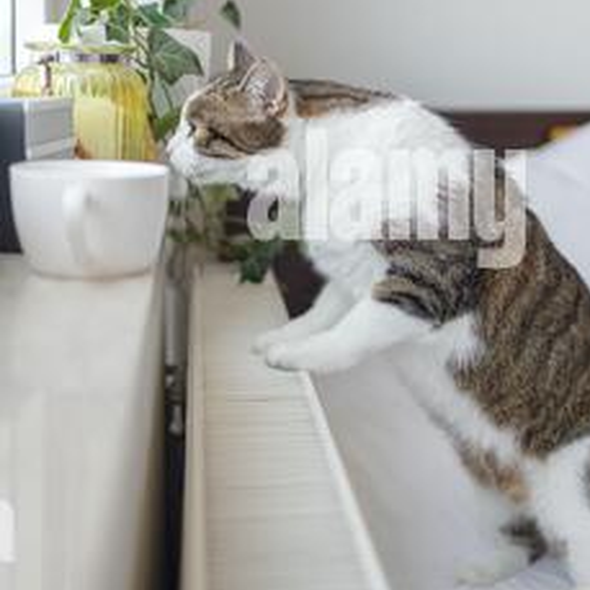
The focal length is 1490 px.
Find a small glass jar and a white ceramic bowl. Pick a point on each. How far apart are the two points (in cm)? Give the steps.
Small glass jar: pixel (94, 96), depth ~ 158.2 cm
White ceramic bowl: pixel (88, 217), depth ~ 132.7 cm
Difference in the image plane ~ 13.8 cm
Depth difference = 158.2 - 132.7 = 25.5 cm
Distance = sqrt(difference in the image plane**2 + depth difference**2) = sqrt(13.8**2 + 25.5**2) = 29.0 cm
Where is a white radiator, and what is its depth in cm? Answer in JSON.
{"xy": [284, 580], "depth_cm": 103.0}
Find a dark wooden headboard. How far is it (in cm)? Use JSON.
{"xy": [480, 135], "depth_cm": 265.2}
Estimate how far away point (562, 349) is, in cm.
157.8
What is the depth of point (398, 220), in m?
1.48
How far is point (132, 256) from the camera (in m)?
1.37
